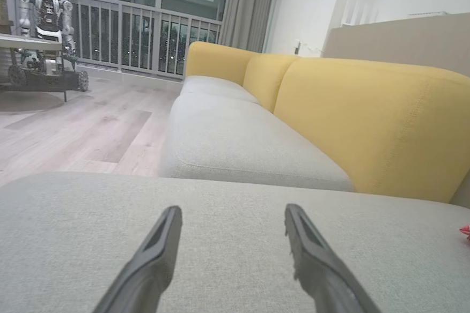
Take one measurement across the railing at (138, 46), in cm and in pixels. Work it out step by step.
Actual span ~ 77.1 cm
Edge pixels: (134, 70), (146, 6)
Span in pixels = sqrt((146 - 134)**2 + (70 - 6)**2) = 65 px
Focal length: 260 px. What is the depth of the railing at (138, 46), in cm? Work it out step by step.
Distance = focal length * actual span / span in pixels = 260 * 77.1 / 65 = 308.4 cm
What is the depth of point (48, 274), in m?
0.252
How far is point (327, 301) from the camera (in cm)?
6.7
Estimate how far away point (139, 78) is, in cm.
326.2
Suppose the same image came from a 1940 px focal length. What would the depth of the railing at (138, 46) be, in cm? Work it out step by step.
Distance = focal length * actual span / span in pixels = 1940 * 77.1 / 65 = 2301.1 cm
